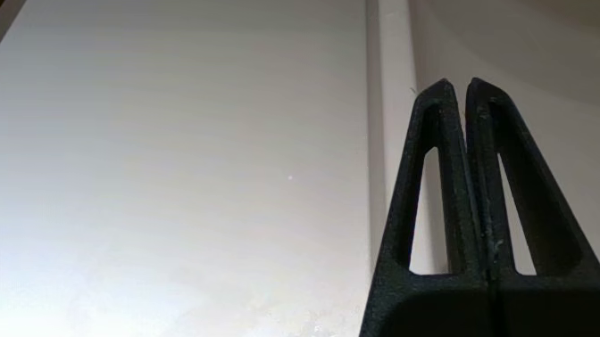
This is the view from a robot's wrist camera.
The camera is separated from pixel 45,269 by 29 centimeters.
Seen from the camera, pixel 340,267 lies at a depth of 28 centimeters.
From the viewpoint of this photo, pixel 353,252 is 28 centimeters away.
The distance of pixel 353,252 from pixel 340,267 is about 1 centimeter.
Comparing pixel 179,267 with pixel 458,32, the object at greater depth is pixel 458,32.
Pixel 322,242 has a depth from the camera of 29 centimeters.
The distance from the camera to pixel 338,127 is 33 centimeters.
